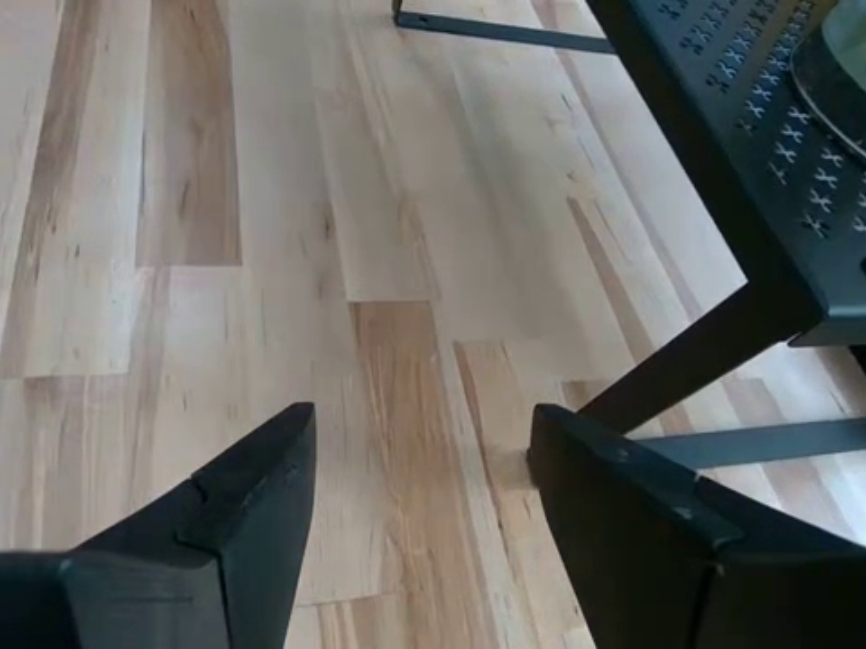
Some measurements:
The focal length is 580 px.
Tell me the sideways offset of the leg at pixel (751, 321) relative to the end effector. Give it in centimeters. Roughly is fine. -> Right: 7 cm
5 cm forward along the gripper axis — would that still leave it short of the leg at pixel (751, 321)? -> No
